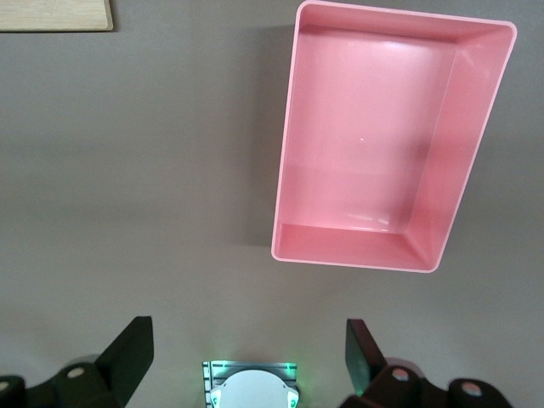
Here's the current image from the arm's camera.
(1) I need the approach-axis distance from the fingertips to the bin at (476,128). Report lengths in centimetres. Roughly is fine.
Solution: 25cm
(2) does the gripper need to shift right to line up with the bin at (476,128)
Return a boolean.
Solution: true
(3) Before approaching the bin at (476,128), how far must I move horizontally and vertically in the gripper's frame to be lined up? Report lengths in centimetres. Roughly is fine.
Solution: right by 26cm; up by 13cm
